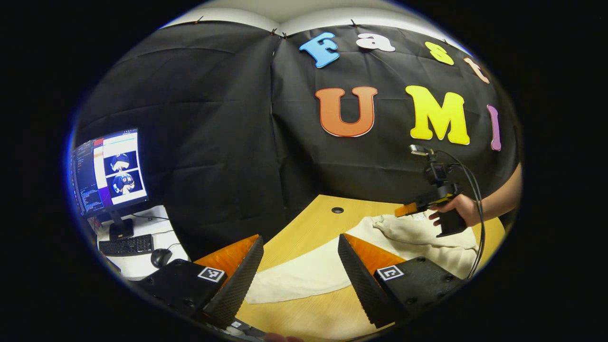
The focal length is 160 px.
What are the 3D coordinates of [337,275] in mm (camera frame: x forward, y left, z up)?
(251, -72, -246)

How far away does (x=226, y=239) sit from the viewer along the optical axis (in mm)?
700

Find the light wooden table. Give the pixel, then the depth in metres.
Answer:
[304,228], 0.460 metres

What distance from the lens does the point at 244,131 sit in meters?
0.685

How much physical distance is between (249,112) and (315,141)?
1.237 feet

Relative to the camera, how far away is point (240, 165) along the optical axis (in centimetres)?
70.2

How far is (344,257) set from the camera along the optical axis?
4.44 inches

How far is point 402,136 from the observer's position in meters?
0.533

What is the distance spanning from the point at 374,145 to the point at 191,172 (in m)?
0.842

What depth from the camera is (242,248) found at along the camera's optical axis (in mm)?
106

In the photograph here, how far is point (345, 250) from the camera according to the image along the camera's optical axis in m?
0.116

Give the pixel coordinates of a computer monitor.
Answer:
(109, 171)

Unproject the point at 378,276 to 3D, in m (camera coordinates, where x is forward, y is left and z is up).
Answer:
(0.060, -0.043, -0.066)

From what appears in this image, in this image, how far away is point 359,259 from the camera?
8.8cm

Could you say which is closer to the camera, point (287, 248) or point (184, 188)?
point (287, 248)

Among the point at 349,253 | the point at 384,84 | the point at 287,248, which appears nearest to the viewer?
the point at 349,253

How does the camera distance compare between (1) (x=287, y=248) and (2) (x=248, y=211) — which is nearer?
(1) (x=287, y=248)

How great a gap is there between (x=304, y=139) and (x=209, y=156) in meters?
0.477

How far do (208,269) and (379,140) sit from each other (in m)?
0.700
